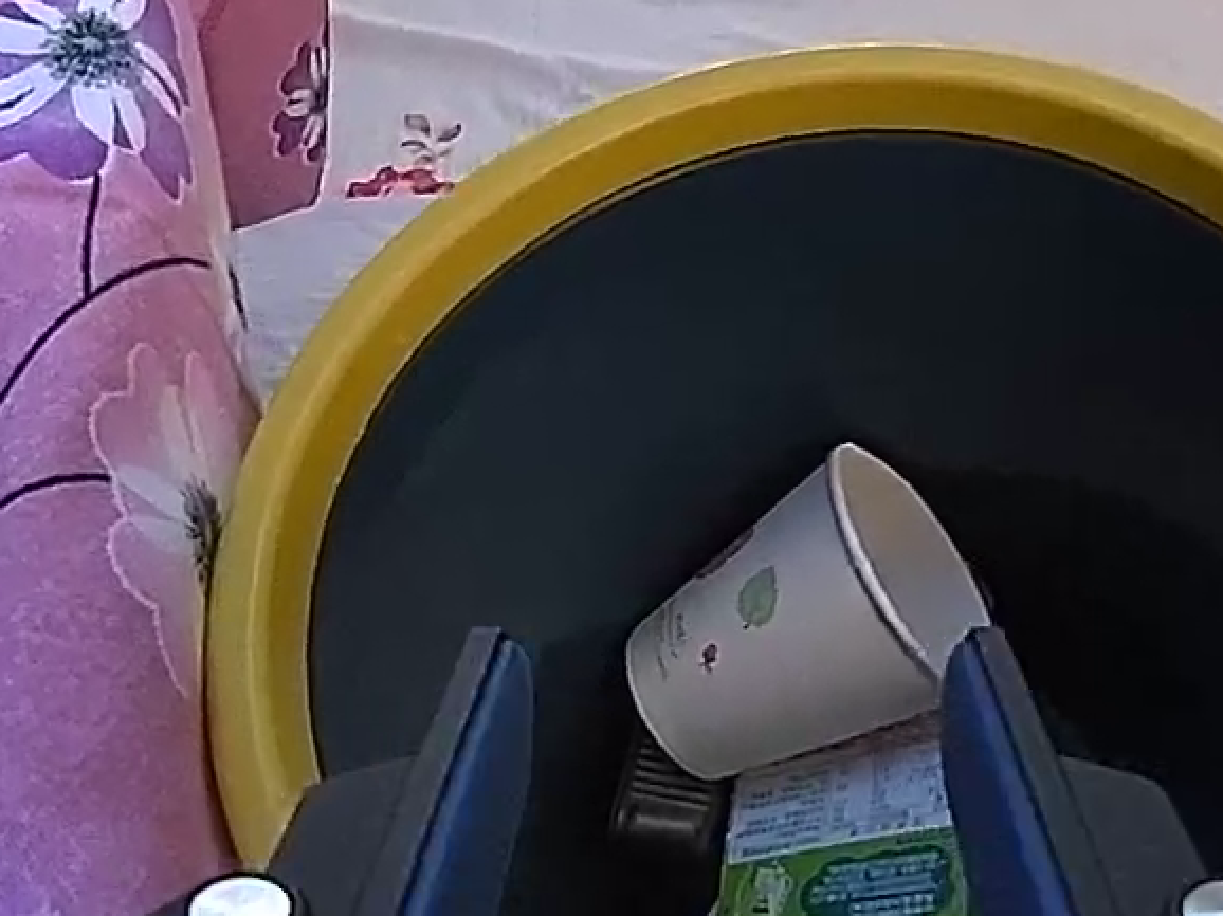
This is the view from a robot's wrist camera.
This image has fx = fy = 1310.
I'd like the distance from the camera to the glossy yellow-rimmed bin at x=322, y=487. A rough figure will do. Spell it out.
twenty-four centimetres
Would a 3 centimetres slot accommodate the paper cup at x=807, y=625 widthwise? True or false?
false
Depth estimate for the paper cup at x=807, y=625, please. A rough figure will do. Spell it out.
thirty-three centimetres
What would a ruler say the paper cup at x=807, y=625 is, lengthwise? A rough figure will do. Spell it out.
ten centimetres
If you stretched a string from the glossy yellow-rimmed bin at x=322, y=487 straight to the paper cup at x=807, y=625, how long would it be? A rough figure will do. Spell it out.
fourteen centimetres
